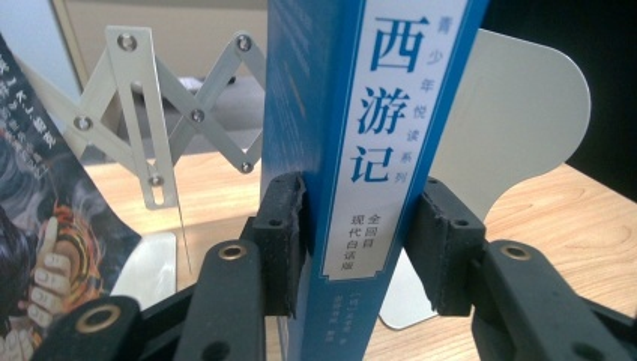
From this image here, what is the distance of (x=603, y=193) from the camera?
39.8cm

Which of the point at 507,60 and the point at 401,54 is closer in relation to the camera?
the point at 401,54

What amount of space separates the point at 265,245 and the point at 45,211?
0.544ft

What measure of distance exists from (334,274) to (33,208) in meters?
0.17

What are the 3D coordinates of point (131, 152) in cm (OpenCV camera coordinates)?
(-12.9, -1.9, 22.5)

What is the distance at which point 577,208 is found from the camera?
1.194 feet

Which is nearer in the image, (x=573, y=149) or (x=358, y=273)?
(x=358, y=273)

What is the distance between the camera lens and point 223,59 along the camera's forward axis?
0.21 m

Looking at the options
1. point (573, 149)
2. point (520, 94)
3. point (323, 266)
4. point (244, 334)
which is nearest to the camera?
point (244, 334)

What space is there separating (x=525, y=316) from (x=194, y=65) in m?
1.48

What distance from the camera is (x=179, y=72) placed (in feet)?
4.37

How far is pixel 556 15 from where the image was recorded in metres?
1.02

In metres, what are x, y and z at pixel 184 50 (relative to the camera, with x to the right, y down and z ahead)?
(-0.530, -0.513, 1.283)

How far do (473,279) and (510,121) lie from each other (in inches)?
6.81

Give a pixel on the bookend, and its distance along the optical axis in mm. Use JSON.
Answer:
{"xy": [161, 113], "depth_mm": 214}

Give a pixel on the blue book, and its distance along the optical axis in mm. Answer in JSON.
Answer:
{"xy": [353, 151], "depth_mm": 73}

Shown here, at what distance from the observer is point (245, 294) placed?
57mm

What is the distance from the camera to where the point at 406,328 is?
221 millimetres

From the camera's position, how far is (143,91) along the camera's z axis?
0.20 metres
